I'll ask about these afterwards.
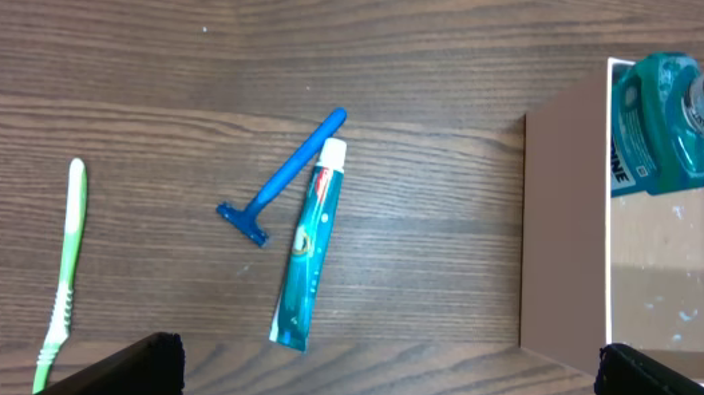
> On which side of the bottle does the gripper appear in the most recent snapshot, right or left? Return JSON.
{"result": "left"}
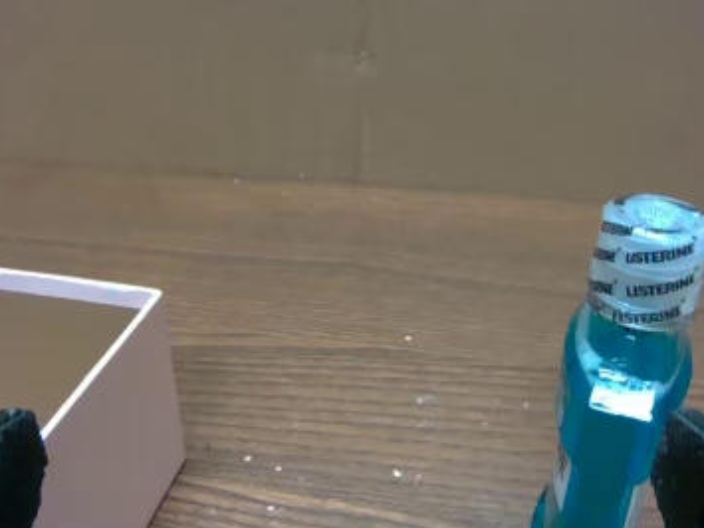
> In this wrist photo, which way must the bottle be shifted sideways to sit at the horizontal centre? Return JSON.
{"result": "left"}
